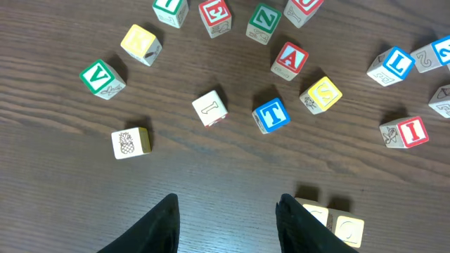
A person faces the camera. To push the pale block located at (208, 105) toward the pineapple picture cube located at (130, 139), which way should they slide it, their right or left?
right
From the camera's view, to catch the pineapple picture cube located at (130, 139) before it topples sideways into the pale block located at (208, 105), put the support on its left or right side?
right
